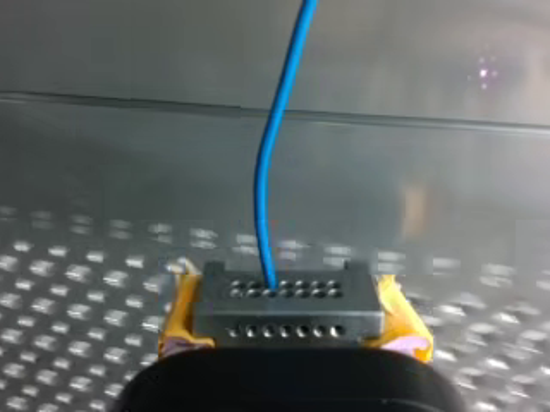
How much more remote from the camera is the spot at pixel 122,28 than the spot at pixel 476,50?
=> Approximately 0.031 m.
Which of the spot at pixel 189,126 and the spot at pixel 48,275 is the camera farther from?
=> The spot at pixel 48,275.
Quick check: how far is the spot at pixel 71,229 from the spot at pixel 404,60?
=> Approximately 0.163 m.
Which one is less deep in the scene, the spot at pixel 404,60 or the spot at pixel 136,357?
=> The spot at pixel 404,60.
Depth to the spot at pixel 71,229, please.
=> Approximately 0.240 m.
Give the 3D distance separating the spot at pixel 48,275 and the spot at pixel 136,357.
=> Approximately 0.058 m.
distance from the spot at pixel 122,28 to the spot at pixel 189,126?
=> Approximately 0.047 m.
